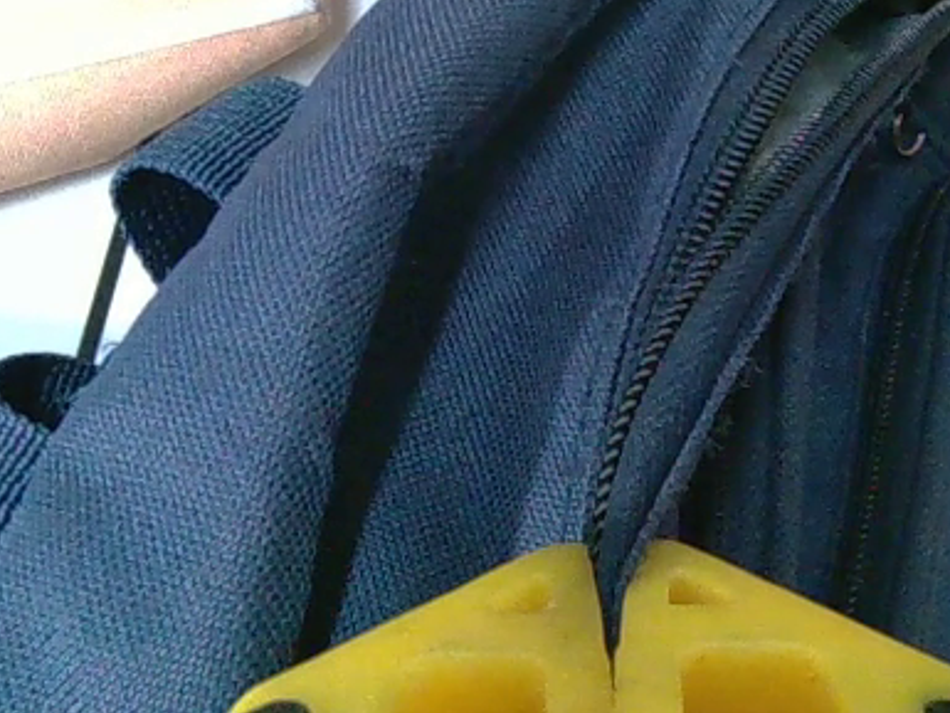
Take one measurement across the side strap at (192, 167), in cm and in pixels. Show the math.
True size ≈ 3.2 cm
Opposite edges: (129, 236), (275, 79)
Size in the image = √((275 - 129)² + (236 - 79)²) = 214 px
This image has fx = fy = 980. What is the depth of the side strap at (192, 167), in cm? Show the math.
Distance = focal length · true size / size in the image = 980 · 3.2 / 214 = 14.7 cm
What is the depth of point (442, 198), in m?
0.111
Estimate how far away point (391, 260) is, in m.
0.103
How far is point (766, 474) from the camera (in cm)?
15.3
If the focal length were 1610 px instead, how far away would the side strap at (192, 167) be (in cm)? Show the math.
Distance = focal length · true size / size in the image = 1610 · 3.2 / 214 = 24.1 cm
